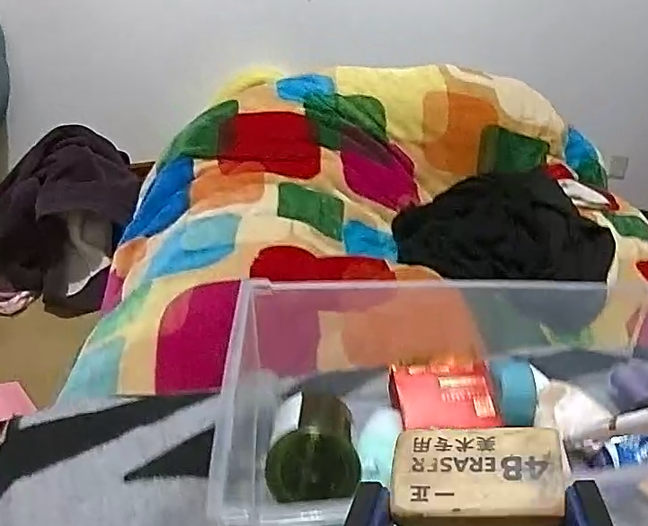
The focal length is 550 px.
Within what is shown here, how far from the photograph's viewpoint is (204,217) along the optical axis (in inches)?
28.78

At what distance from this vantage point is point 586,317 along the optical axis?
1.026ft

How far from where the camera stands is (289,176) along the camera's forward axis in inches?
31.85

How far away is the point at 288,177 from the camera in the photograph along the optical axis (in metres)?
0.805

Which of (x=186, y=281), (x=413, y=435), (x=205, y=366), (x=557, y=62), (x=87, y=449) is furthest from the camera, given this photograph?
(x=557, y=62)

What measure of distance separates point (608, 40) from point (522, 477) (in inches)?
78.28

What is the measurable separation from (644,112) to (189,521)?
2.134 metres

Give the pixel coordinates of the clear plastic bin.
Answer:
(248, 425)

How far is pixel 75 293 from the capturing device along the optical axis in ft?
2.933

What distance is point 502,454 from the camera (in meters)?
0.116

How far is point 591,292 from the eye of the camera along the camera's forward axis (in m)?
0.305

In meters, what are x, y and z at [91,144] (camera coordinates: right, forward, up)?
(-0.460, 0.993, 0.239)

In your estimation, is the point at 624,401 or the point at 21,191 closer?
the point at 624,401

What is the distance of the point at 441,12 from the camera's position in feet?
5.288

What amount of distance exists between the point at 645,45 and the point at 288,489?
204.9cm

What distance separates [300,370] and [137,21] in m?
1.598

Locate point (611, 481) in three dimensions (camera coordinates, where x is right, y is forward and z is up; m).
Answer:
(0.096, 0.158, -0.074)

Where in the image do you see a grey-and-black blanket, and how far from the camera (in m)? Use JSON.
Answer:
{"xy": [76, 517], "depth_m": 0.233}

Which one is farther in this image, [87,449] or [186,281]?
[186,281]
